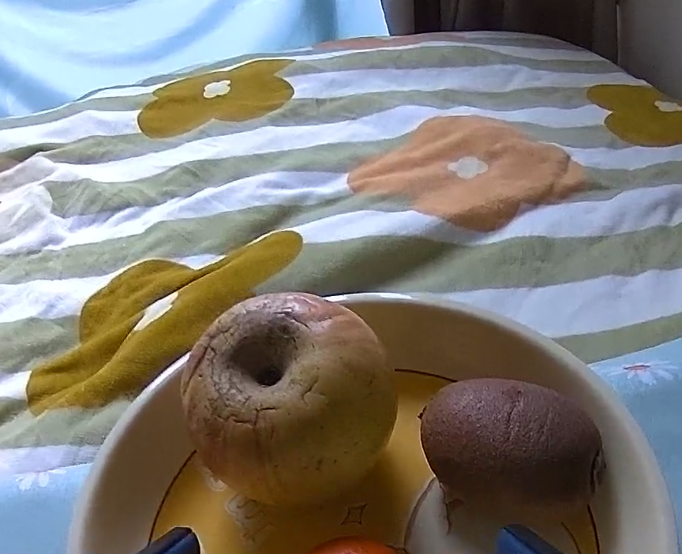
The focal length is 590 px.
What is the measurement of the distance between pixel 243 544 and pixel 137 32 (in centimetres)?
136.6

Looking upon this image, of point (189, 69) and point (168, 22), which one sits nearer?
point (189, 69)

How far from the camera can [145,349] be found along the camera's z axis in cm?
51.3

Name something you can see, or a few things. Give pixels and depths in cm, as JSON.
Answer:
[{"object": "wrinkled apple", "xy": [290, 398], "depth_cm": 16.9}, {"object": "bowl", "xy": [632, 425], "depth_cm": 18.0}]

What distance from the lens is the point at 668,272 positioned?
0.536m

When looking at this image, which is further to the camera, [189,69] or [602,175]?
[189,69]

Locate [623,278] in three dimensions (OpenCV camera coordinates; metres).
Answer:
(0.280, -0.008, 0.543)

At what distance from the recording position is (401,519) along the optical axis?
0.193 metres

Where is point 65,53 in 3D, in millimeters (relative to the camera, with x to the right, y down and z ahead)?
(-660, -581, 1262)

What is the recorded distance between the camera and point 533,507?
6.75 inches

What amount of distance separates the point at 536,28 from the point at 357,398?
1.332 metres

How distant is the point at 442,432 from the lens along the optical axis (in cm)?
18.9

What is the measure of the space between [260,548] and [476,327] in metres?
0.117

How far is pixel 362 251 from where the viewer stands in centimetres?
57.7

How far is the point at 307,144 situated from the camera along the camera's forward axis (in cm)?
80.4

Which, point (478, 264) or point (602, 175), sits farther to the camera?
point (602, 175)

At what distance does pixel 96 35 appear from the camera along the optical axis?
4.122 feet

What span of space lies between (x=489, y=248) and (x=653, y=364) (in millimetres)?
349
